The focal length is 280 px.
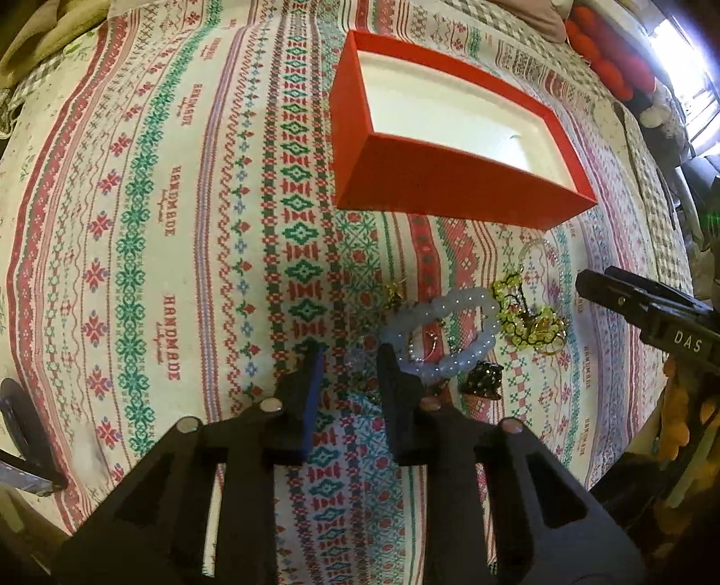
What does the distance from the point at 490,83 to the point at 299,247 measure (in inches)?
6.86

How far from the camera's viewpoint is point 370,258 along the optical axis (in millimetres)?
138

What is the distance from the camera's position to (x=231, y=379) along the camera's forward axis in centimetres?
11.1

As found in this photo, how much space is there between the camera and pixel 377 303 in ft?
0.442

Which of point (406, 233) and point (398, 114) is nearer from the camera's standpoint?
point (398, 114)

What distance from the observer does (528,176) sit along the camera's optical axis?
10.9cm

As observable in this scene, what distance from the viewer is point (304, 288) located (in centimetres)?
12.6

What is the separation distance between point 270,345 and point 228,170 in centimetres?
9.0

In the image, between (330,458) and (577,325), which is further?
(577,325)

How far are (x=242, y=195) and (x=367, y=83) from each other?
0.298 feet

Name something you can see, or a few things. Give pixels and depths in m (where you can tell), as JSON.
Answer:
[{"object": "pale bead bracelet", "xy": [443, 335]}, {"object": "patterned bedspread", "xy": [149, 216], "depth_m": 0.114}]

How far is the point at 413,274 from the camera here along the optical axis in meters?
0.142

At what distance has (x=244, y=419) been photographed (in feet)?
0.229

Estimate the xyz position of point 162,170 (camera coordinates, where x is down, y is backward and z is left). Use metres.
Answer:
(-0.062, -0.118, 0.102)

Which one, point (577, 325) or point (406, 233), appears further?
point (577, 325)

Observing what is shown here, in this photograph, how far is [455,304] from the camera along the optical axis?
146mm

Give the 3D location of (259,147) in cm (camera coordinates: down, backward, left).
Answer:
(-7.4, -13.2, 4.8)

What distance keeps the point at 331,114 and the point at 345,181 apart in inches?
2.50
